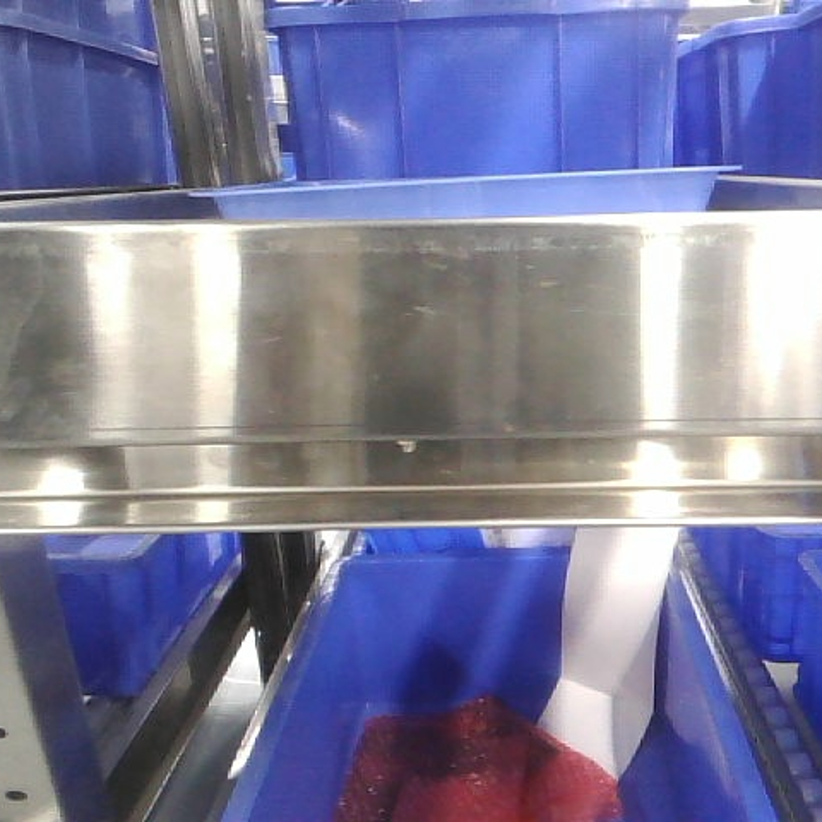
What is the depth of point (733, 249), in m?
0.251
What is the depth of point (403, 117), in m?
0.729
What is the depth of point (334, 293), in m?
0.255
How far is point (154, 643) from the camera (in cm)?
96.1
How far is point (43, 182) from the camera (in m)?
0.749
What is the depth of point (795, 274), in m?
0.254
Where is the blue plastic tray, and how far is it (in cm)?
(615, 192), 49.0 cm
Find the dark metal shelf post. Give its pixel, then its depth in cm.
(213, 53), 95.8 cm
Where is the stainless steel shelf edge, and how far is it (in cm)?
(783, 350), 25.8 cm
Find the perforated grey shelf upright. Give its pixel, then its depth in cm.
(14, 660), 47.1 cm
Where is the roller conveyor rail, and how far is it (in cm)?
(745, 679), 98.1 cm
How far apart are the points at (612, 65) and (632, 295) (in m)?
0.532
